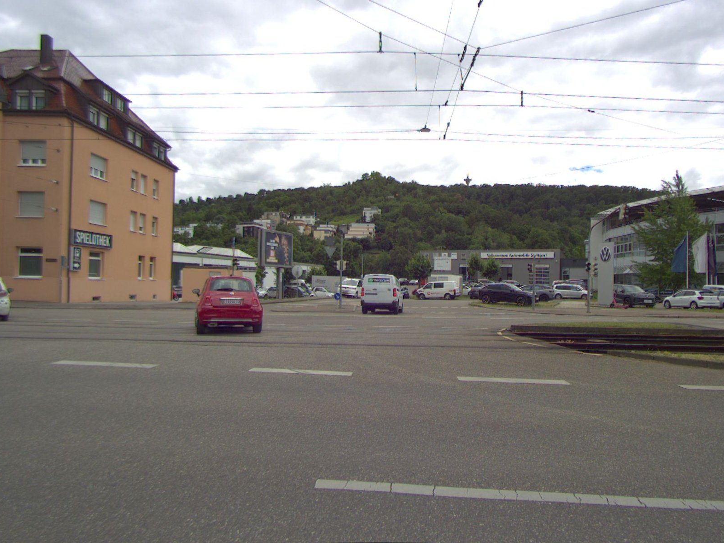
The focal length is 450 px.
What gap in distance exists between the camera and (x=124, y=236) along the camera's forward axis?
36.3 m

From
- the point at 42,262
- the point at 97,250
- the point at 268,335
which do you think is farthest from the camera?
the point at 97,250

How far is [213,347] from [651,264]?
5437cm

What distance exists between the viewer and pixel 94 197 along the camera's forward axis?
33069 millimetres

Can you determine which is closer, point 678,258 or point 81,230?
point 81,230

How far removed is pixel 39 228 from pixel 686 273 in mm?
59443

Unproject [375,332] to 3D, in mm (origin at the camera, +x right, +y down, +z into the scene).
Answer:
(336, 1424, 10820)

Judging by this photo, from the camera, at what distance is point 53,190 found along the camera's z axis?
95.9ft

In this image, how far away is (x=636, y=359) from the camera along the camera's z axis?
7.34 metres

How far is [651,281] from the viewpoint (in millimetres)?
51738

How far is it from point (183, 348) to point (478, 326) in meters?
8.29

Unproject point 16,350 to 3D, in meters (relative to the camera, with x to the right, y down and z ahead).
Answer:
(-5.23, 1.15, 7.01)

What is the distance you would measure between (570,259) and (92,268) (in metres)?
72.7

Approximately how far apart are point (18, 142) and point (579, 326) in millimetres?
34329

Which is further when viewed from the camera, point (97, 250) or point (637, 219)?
point (637, 219)

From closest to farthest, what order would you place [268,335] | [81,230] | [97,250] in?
[268,335]
[81,230]
[97,250]

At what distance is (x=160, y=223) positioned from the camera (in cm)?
4168

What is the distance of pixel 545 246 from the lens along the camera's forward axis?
78.2 metres

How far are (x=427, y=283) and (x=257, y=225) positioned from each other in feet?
69.7

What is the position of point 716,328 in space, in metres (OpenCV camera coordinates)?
(11.89, 1.84, 14.41)

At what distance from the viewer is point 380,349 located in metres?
7.98

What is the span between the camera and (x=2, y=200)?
2951 cm

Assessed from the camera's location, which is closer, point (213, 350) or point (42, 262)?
point (213, 350)
